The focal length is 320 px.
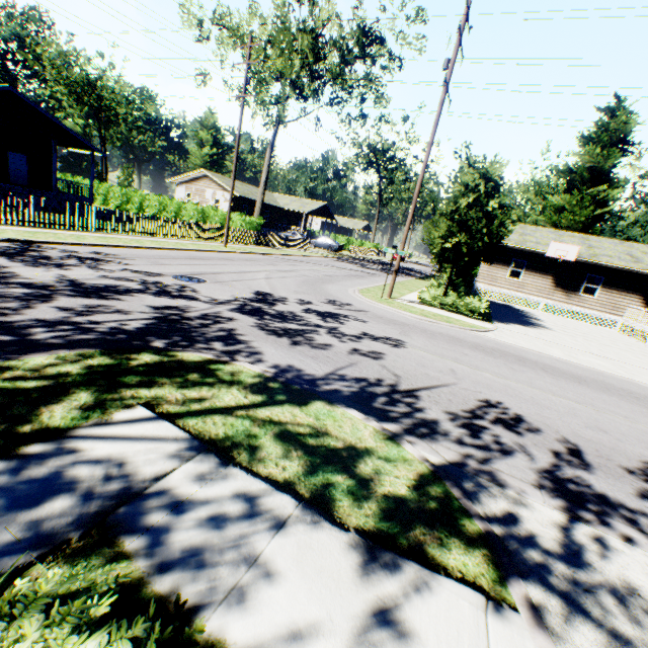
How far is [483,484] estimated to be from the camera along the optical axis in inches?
156

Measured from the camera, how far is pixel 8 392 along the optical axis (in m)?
3.64

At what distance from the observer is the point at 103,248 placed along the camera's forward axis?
43.3 ft

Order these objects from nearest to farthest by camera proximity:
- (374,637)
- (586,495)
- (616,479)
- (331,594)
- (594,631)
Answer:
(374,637) < (331,594) < (594,631) < (586,495) < (616,479)

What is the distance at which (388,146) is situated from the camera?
166 feet

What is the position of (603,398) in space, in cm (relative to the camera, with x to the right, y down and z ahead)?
(710, 189, 822)

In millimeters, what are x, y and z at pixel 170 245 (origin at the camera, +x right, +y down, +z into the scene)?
(-8115, -4151, 17141)

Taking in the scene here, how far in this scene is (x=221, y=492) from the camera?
9.72ft

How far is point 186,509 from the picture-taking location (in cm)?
273

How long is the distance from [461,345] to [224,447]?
341 inches

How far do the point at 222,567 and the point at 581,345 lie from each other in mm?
17999

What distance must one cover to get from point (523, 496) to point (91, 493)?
4.56 meters

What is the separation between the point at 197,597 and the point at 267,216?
165ft

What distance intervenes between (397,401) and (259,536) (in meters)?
3.51

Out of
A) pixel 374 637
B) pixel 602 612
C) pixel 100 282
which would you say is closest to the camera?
pixel 374 637

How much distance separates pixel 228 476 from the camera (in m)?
3.16

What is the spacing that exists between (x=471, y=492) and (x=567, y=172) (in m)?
40.8

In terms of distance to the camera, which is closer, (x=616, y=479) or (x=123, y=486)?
(x=123, y=486)

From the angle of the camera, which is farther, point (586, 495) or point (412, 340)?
point (412, 340)

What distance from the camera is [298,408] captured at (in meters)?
4.59

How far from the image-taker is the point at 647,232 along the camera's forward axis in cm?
6047

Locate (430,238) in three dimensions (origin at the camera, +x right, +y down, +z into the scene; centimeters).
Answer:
(518, -415, 1572)

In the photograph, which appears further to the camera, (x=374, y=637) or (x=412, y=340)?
(x=412, y=340)
